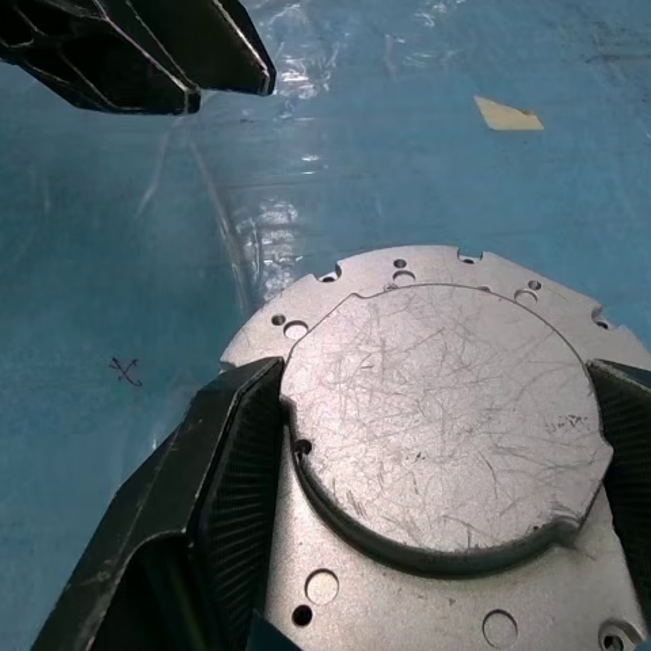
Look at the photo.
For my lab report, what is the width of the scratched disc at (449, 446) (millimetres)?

51 mm

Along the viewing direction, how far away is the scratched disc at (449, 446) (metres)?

0.085 m

